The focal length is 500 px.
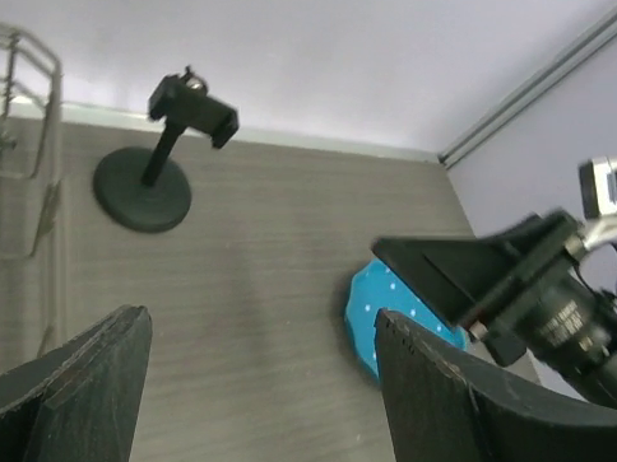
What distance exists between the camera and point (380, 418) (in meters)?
0.59

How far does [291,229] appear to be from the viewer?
666 millimetres

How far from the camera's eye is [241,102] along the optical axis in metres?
0.69

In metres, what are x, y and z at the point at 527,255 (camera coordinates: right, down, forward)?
(0.134, 0.015, 0.315)

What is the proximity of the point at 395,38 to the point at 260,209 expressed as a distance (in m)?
0.29

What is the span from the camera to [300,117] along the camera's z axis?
0.76 m

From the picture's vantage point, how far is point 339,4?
1.970 feet

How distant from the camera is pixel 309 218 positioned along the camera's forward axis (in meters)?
0.69

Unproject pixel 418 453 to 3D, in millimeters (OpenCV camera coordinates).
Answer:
(24, 49, 109)

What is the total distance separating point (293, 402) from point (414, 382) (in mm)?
456

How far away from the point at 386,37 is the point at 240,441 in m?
0.53

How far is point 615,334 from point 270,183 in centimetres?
45.8

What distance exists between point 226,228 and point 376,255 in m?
0.30

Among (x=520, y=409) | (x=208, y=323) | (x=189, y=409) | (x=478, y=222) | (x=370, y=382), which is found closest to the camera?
(x=520, y=409)

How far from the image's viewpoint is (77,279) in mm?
479

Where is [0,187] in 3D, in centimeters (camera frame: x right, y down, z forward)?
(-31.1, -4.4, 48.5)

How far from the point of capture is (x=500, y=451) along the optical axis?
0.238 feet

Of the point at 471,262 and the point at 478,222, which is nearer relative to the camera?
the point at 471,262

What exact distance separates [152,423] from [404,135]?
0.64m

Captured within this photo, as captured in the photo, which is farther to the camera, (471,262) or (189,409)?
(189,409)

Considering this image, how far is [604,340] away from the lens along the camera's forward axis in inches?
12.75

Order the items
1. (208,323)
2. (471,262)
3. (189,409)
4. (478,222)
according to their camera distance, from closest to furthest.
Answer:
(471,262)
(189,409)
(208,323)
(478,222)

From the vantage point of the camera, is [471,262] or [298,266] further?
[298,266]
